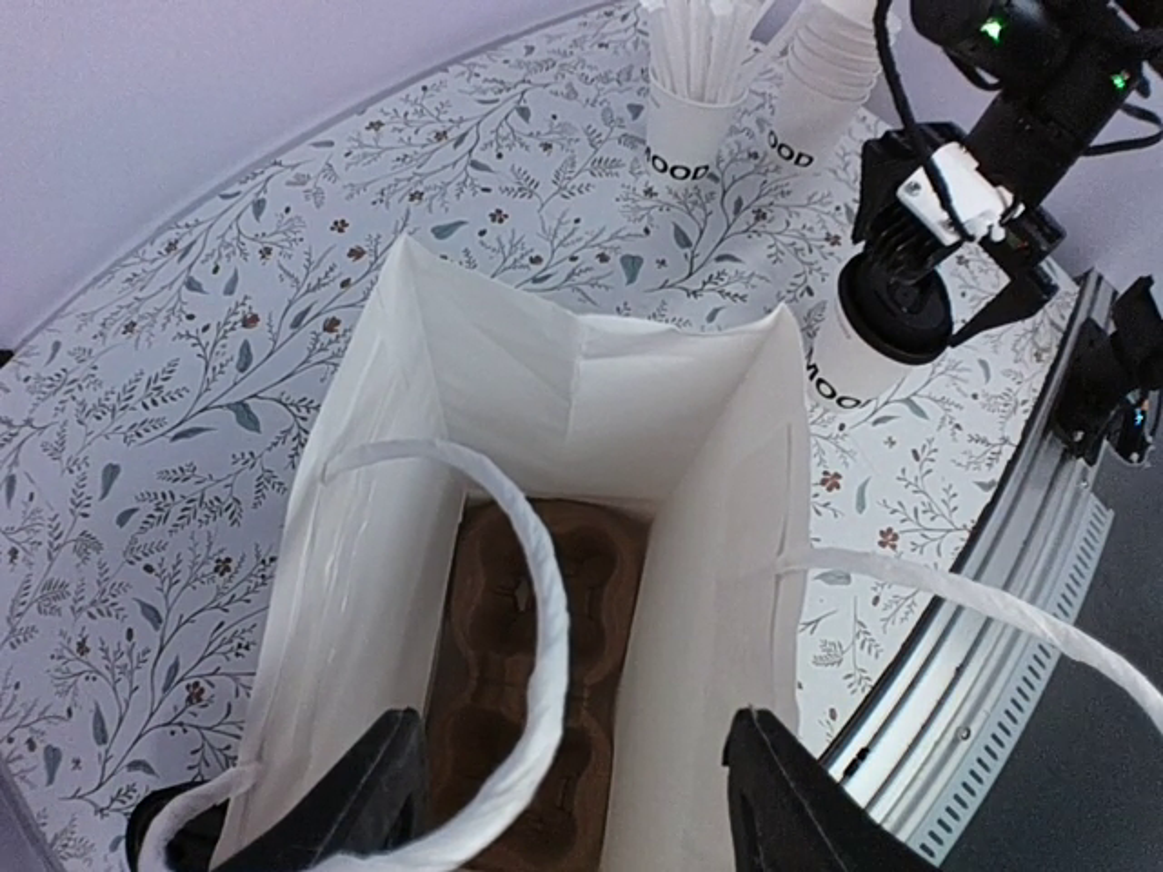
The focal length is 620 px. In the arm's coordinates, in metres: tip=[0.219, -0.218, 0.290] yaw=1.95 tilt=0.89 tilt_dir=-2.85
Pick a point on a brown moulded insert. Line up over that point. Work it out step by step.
Brown moulded insert: pixel (482, 673)
Spot straight below the gripper: (533, 712)
Gap right in the image: about -0.030 m
Gap up in the image: about 0.023 m
Image right, in the arm's axes = (cos(yaw), sin(yaw)) = (cos(1.95), sin(1.95)) = (-0.370, 0.929)
Image up, in the arm's axes = (-sin(yaw), cos(yaw)) = (-0.929, -0.370)
Move = gap right * image right + gap up * image up = -0.030 * (-0.370, 0.929) + 0.023 * (-0.929, -0.370) = (-0.010, -0.036) m
New position = tip + move = (0.219, -0.218) + (-0.010, -0.036) = (0.209, -0.254) m
Length of the move = sqrt((-0.010)^2 + (-0.036)^2) = 0.037 m
Lined up already (within 0.02 m)? 0.037 >= 0.02, so no
